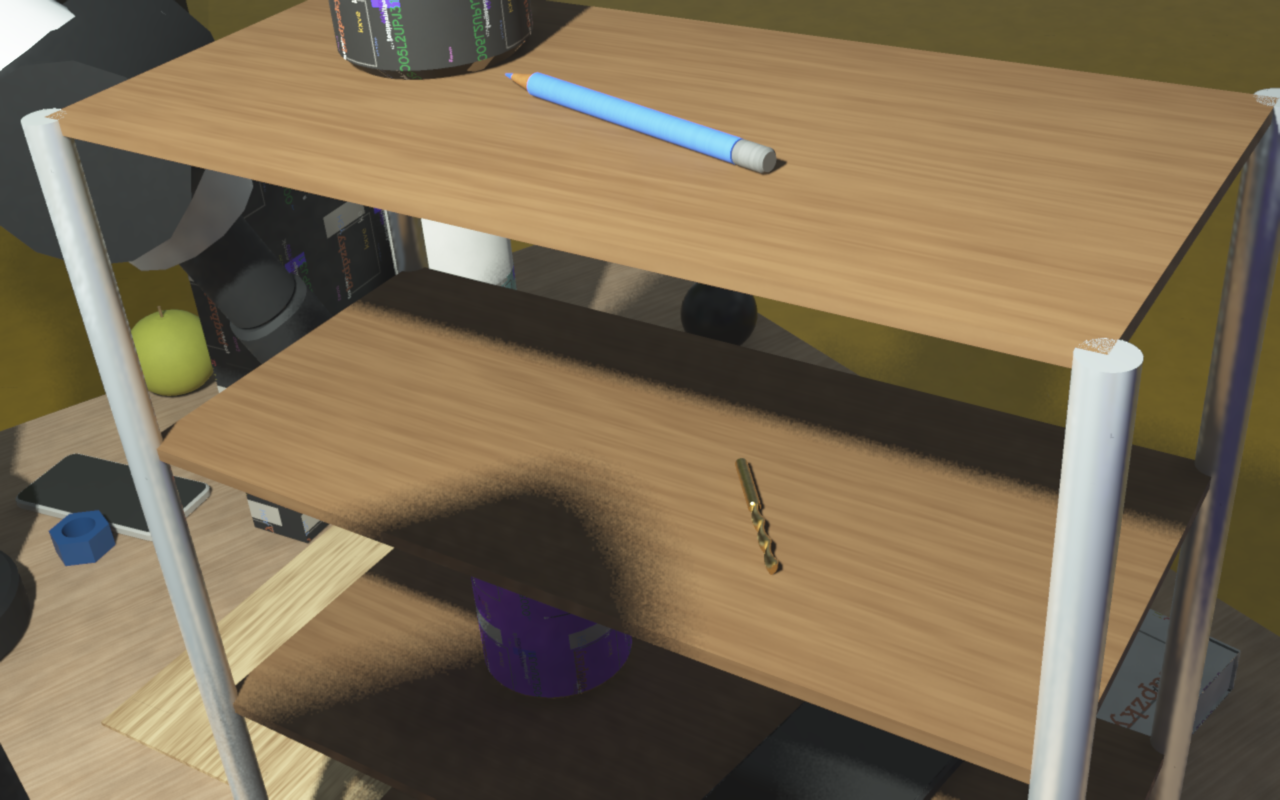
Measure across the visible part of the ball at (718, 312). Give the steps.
Real size ≈ 6.4 cm
Edges: (682, 304), (755, 322)
Apparent size = sqrt((755 - 682)^2 + (322 - 304)^2) = 75 px
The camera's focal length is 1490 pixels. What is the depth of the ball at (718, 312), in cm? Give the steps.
Distance from the camera = focal length * real size / apparent size = 1490 * 6.4 / 75 = 127.1 cm
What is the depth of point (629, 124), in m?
0.51
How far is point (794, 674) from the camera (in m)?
0.50
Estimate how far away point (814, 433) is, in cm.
62.3
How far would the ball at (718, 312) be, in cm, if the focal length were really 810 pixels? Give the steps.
Distance from the camera = focal length * real size / apparent size = 810 * 6.4 / 75 = 69.1 cm
